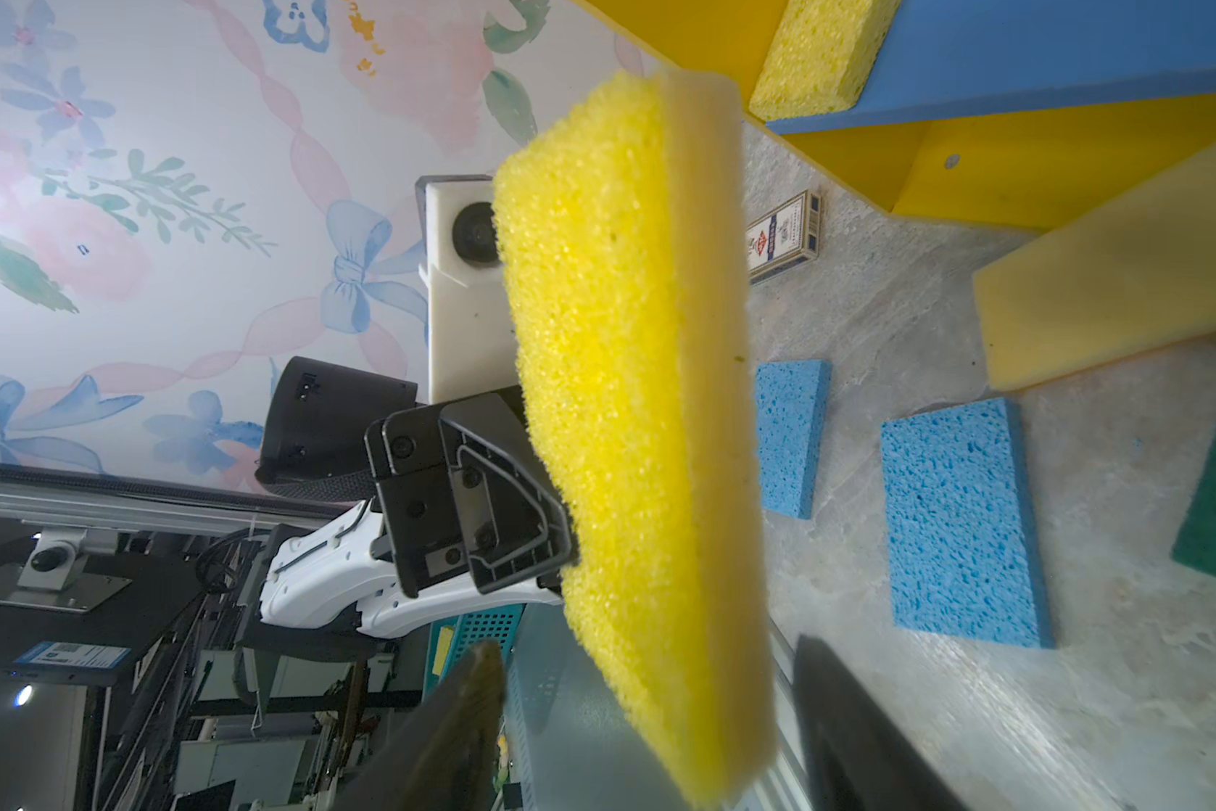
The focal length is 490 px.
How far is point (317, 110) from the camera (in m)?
0.48
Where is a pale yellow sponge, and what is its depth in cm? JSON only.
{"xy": [618, 198], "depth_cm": 7.1}
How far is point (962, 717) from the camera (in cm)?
26.7
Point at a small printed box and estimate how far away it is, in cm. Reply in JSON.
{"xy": [782, 237], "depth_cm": 45.9}
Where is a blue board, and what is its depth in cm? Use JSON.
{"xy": [1019, 32], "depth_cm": 17.5}
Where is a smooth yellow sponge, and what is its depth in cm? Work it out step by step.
Pixel: (1183, 262)
Edge pixels: (1120, 195), (1160, 345)
Size in the image = sqrt((1160 - 1120)^2 + (345 - 195)^2) = 155 px
Physical size ≈ 7.0 cm
Depth = focal length * physical size / size in the image = 490 * 7.0 / 155 = 22.1 cm
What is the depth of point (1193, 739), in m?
0.20
